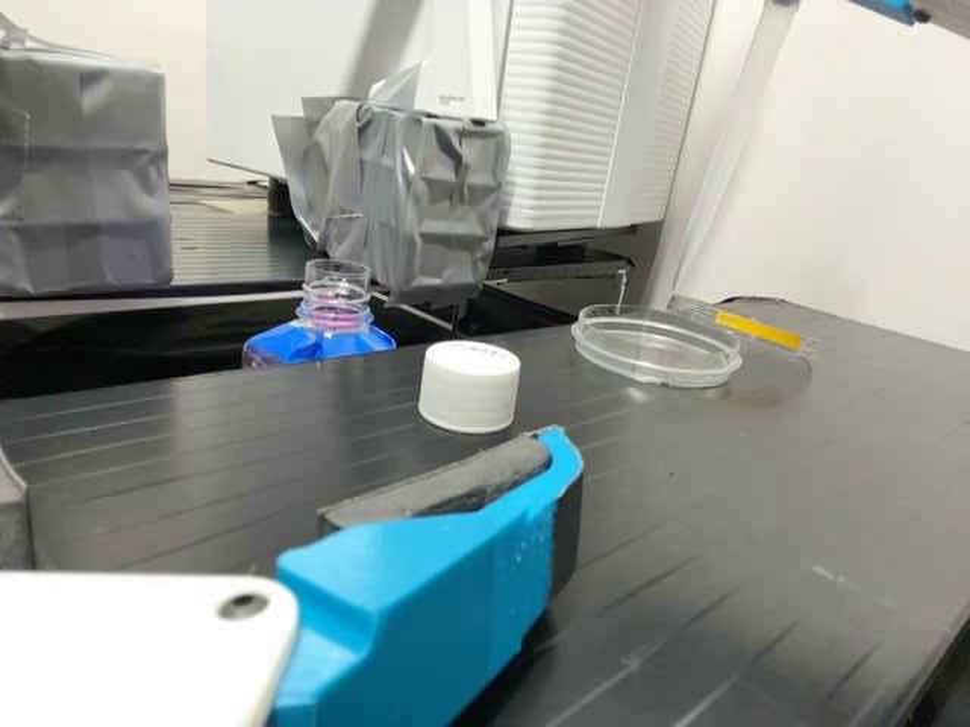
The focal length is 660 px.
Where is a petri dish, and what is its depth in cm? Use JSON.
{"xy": [644, 344], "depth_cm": 40.5}
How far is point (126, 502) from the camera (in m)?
0.187
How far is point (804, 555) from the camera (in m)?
0.206
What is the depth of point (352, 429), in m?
0.248
